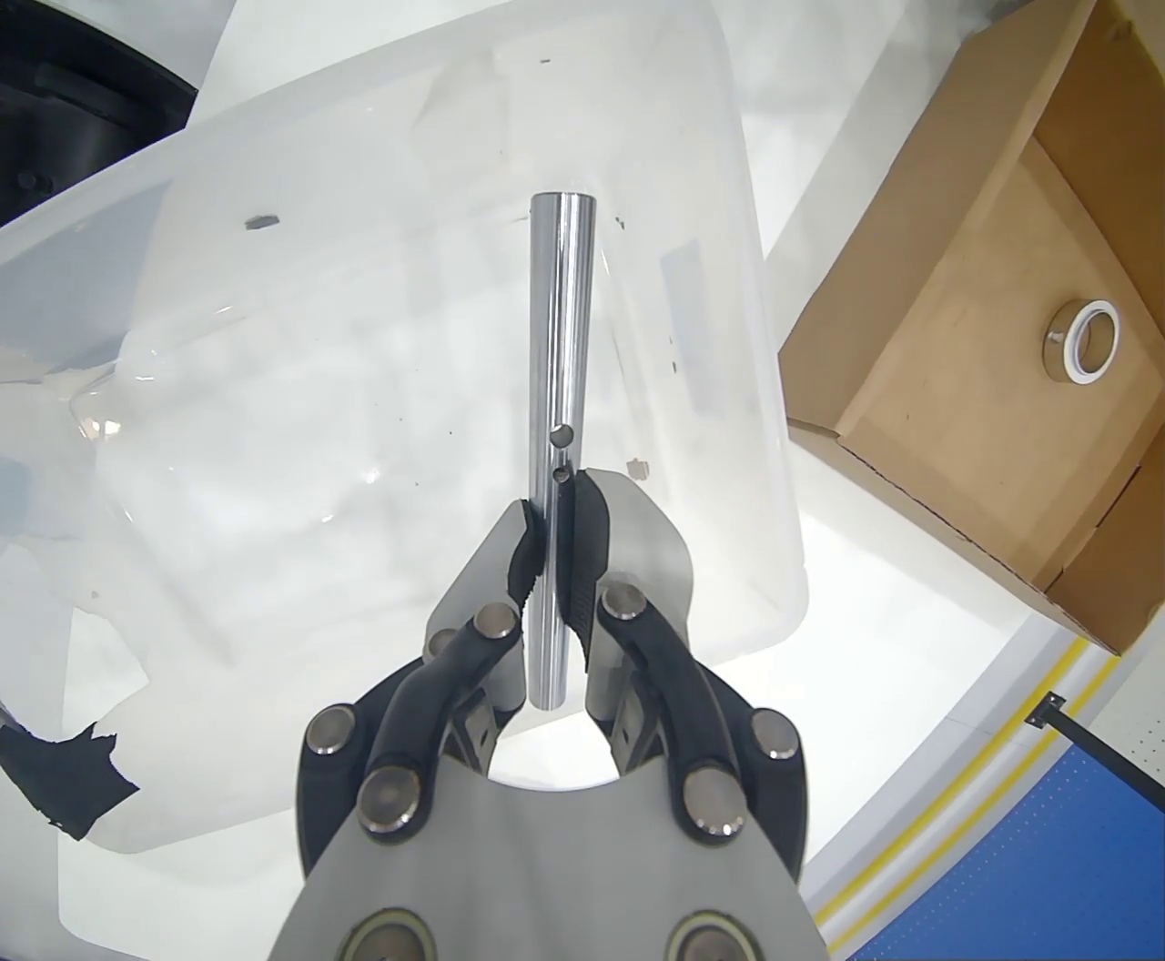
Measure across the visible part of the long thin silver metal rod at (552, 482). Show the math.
Real size ~ 14.7 cm
Opposite edges: (545, 709), (563, 193)
Size in pixels = sqrt((563 - 545)**2 + (709 - 193)**2) = 516 px
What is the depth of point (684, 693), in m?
0.070
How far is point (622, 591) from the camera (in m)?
0.085
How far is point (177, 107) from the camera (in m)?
0.355
